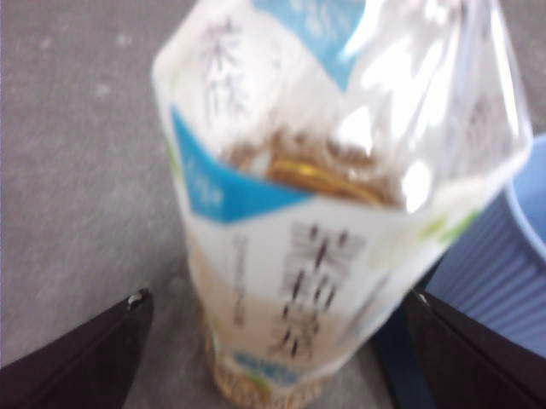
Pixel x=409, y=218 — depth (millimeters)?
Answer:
The depth is 89 millimeters.
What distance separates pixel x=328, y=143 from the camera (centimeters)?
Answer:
Looks like 11.4 centimeters.
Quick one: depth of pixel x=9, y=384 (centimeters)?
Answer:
Maybe 7.3 centimeters.
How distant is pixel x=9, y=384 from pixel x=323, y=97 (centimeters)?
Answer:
Roughly 10.5 centimeters in a straight line.
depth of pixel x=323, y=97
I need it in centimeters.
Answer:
I'd estimate 12.0 centimeters.
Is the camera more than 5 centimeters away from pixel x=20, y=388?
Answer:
Yes
